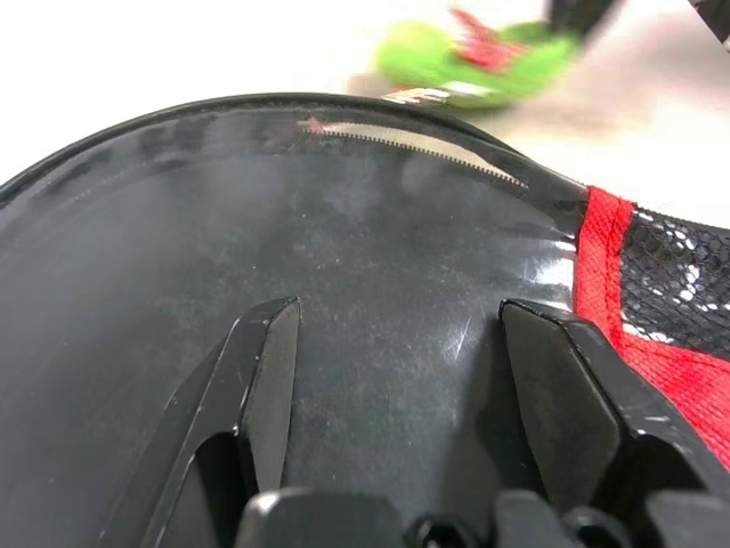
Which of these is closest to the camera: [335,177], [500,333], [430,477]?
[430,477]

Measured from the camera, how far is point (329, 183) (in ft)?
0.46

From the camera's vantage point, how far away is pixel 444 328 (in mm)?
111

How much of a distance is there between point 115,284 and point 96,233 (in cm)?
2.1

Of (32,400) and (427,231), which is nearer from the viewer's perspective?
(32,400)

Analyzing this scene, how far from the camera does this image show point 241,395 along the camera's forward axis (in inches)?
2.55

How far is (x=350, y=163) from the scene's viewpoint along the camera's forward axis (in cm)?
14.6

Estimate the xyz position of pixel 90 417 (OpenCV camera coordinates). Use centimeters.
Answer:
(-6.0, 3.1, 9.6)

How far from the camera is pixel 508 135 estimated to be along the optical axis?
6.37 inches

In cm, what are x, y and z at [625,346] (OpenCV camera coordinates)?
(5.8, 1.6, 10.1)

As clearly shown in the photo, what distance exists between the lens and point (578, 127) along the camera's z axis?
167 mm

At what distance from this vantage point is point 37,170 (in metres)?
0.14

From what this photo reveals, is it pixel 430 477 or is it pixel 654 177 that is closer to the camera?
pixel 430 477

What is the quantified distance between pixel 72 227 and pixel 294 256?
6.5 cm

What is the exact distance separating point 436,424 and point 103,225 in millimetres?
107

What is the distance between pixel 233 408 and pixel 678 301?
10.6cm

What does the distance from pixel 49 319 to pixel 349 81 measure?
0.14m

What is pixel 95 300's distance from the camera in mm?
114

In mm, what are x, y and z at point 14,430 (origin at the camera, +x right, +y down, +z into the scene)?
(-75, 33, 95)

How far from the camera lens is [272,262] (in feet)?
0.41

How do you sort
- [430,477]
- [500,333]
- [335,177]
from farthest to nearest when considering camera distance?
[335,177] > [500,333] > [430,477]

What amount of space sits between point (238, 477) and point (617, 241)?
0.11 metres
